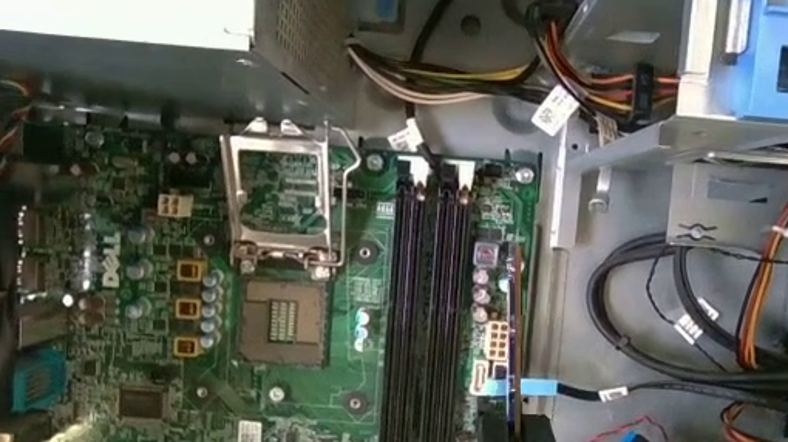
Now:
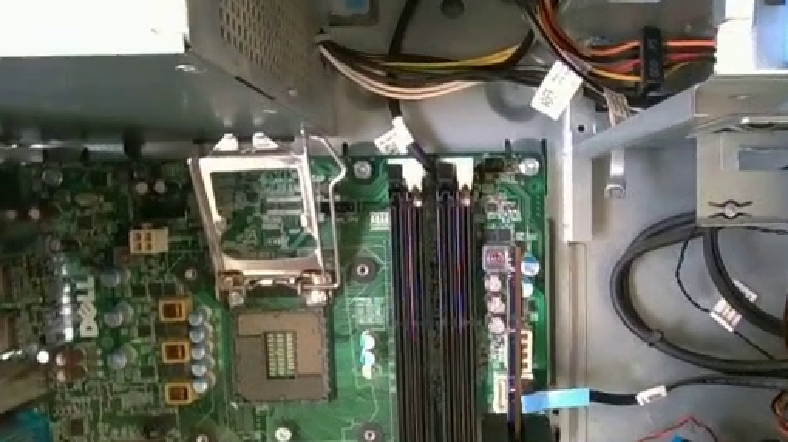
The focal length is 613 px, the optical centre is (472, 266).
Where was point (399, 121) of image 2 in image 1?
[412, 122]
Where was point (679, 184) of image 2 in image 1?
[656, 205]
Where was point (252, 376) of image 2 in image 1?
[254, 338]
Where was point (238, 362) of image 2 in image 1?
[243, 324]
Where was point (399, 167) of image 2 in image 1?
[408, 163]
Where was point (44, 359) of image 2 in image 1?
[68, 302]
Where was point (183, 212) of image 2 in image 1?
[208, 183]
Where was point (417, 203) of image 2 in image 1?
[421, 197]
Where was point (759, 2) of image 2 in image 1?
[715, 60]
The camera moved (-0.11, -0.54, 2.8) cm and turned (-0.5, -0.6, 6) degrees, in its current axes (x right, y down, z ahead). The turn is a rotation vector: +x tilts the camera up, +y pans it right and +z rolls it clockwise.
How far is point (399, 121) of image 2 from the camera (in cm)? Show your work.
In image 1: (412, 122)
Lens distortion: small
With the camera's turn undone = (412, 122) rotated by (0.5, 0.6, -6) degrees = (403, 123)
Shift in x = 403 - 399 = 4 px, too small to triangulate
Depth ≈ 26.1 cm
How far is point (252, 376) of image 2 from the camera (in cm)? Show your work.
In image 1: (254, 338)
Lens distortion: small
With the camera's turn undone = (254, 338) rotated by (0.5, 0.6, -6) degrees = (270, 354)
Shift in y = 354 - 376 = -22 px
Pixels from centre = 354 - 266 = 88 px
Depth = (focal length · move down - pixels from centre · move ahead) / shift = (613 · (-0.54) - 88 · 2.8) / (-22) = (-331.02 - 246.4) / (-22) = -577.42 / (-22) = 26.2 cm
